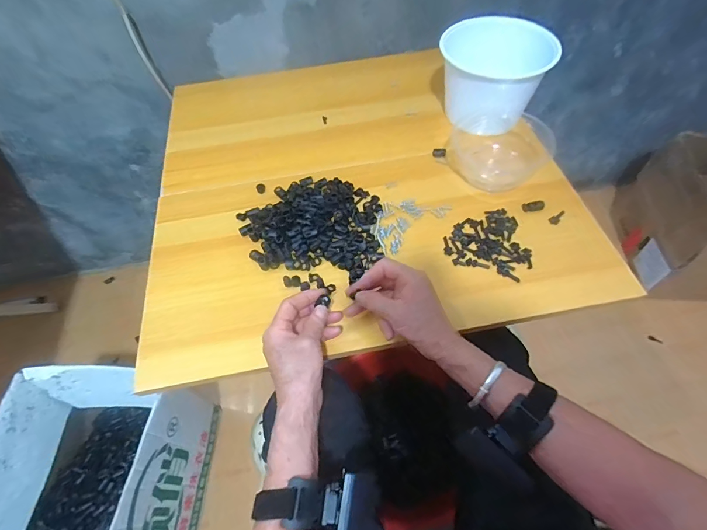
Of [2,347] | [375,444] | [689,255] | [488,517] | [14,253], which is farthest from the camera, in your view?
[2,347]

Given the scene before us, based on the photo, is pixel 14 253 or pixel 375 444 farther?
pixel 14 253

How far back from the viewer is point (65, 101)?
737 millimetres

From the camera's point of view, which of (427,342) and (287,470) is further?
(427,342)

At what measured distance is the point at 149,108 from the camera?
30.71 inches

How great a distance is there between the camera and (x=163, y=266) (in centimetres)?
50.6

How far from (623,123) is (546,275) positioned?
84.1cm

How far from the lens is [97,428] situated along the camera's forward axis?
830 millimetres

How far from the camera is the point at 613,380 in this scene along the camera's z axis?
0.893 meters

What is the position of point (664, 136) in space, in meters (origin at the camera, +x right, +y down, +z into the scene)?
(0.853, -0.352, 1.044)

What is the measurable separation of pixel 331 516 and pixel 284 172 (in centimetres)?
45.0

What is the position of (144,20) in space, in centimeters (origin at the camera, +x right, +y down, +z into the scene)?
(-34.8, -40.8, 63.3)

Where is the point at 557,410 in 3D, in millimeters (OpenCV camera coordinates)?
(180, 128, 335)

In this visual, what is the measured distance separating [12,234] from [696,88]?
6.217ft

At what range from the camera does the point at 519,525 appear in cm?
40.6

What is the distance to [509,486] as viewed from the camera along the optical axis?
1.178 feet

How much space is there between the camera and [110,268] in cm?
109.2

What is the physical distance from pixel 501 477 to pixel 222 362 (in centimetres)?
31.3

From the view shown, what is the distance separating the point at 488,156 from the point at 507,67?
13.2cm

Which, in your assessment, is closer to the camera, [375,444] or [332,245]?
[332,245]

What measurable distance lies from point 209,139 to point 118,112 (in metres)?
0.281

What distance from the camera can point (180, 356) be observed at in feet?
1.443

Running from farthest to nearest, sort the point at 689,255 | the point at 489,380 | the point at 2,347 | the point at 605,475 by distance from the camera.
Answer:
the point at 2,347
the point at 689,255
the point at 489,380
the point at 605,475
